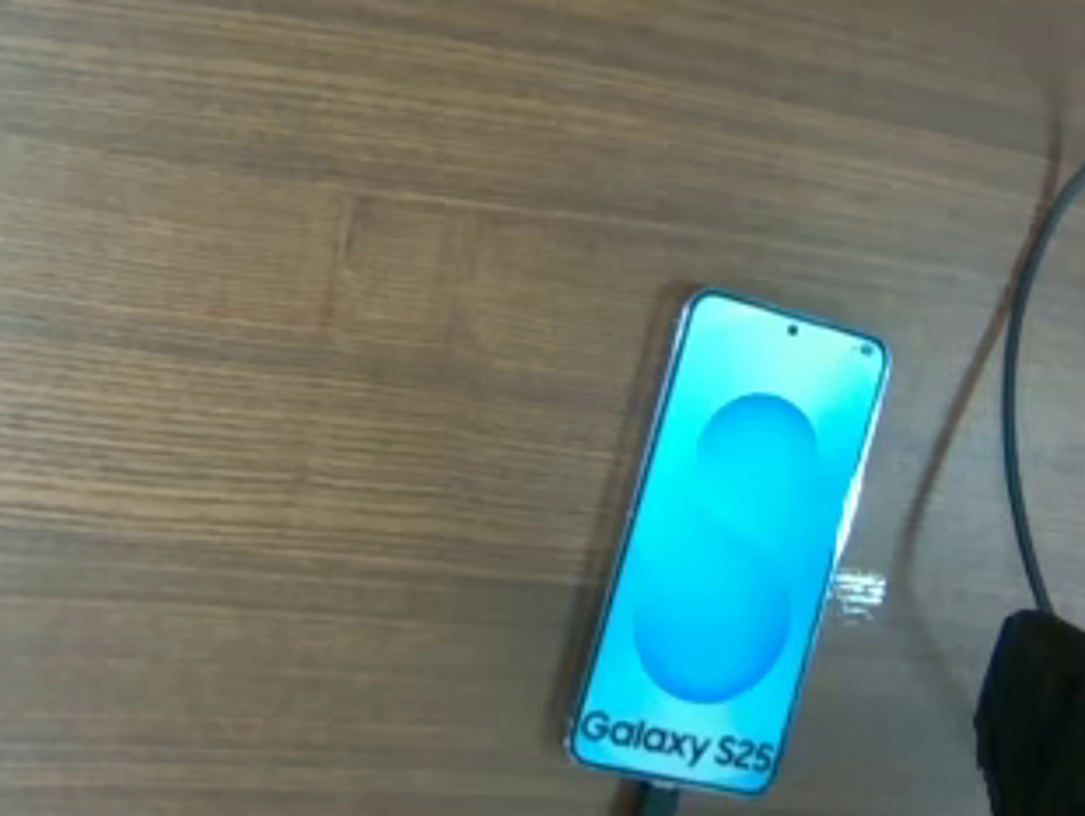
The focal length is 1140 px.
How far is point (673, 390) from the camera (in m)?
0.34
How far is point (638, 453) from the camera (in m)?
0.34
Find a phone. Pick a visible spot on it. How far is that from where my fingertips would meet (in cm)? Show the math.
Where the fingertips would meet: pixel (435, 672), depth ≈ 9.5 cm
Phone: pixel (768, 411), depth ≈ 34.1 cm
Ahead = object depth − fingertip depth = 34.1 − 9.5 = 24.6 cm
Right of the fingertips ≈ 9.8 cm
Down from the fingertips ≈ 0.9 cm
Distance = √(ahead² + right² + down²) = √(24.6² + 9.8² + 0.9²) = 26.5 cm
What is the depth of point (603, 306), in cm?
33.8
